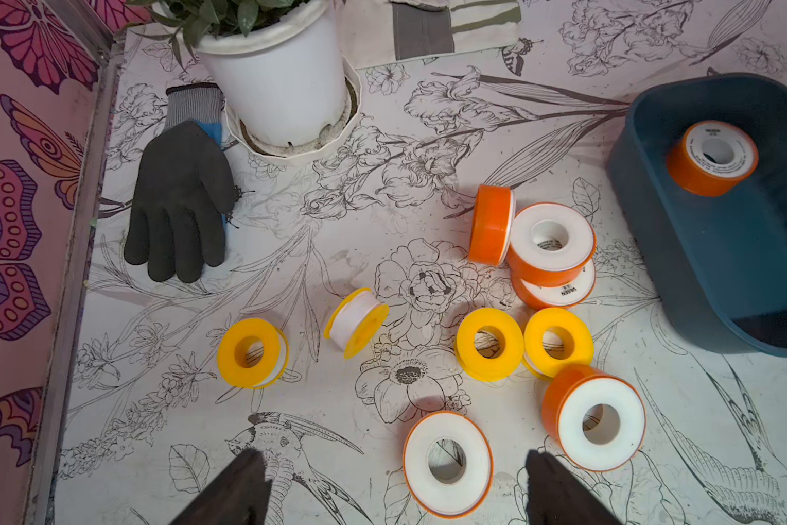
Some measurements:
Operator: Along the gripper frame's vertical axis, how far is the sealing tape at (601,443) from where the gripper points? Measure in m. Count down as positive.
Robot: 0.144
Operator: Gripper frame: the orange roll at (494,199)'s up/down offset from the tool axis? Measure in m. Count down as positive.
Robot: -0.003
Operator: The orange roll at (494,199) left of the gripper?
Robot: no
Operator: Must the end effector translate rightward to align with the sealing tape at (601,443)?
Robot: yes
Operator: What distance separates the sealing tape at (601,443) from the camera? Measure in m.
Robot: 0.270
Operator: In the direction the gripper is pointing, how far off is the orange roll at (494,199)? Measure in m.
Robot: 0.246
